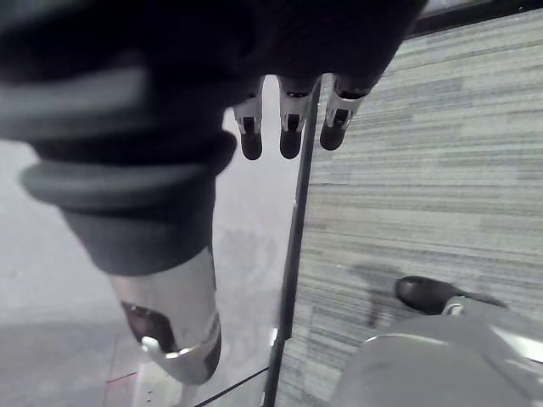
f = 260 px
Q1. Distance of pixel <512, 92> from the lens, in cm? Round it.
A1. 51 centimetres

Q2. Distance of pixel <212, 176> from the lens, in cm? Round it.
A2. 6 centimetres

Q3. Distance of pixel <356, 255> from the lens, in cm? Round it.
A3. 62 centimetres

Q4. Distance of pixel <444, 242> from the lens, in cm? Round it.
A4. 53 centimetres

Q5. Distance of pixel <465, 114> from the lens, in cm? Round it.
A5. 55 centimetres

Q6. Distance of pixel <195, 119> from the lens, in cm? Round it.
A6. 5 centimetres

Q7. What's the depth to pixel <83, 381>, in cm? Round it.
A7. 30 centimetres

